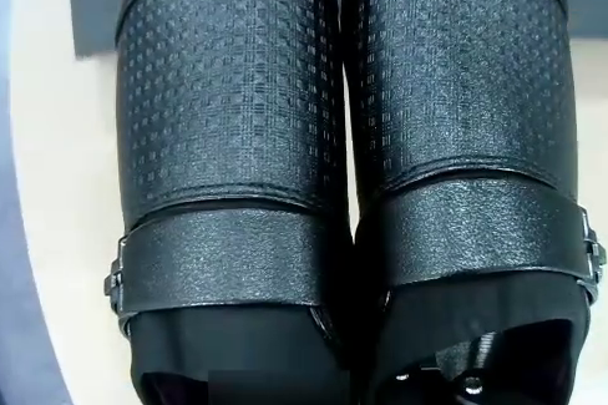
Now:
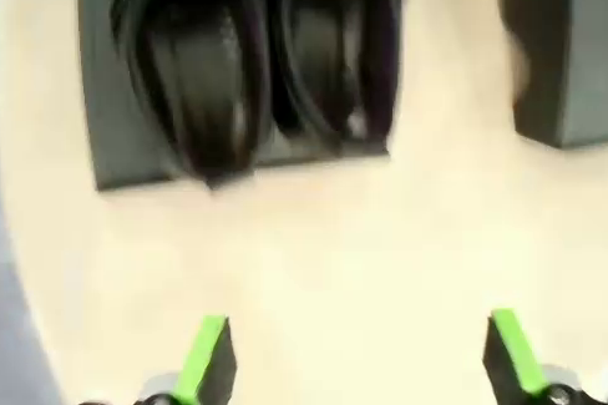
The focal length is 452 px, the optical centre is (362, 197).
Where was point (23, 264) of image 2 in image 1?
[15, 149]
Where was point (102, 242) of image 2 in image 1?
[83, 127]
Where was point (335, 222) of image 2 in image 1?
hidden
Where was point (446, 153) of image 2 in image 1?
hidden
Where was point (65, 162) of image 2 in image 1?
[61, 57]
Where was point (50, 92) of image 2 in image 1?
[57, 2]
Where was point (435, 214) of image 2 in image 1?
hidden
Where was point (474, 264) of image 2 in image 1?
hidden
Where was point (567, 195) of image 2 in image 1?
[587, 116]
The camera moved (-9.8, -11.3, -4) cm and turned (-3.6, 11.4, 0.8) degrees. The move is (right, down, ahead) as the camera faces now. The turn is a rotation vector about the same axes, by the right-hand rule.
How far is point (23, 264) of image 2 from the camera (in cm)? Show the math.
Same point in image 1: (15, 149)
Lens distortion: too large to triangulate
Estimated depth ≈ 29.5 cm
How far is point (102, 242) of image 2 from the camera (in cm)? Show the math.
Same point in image 1: (83, 127)
Lens distortion: too large to triangulate
Estimated depth ≈ 32.1 cm
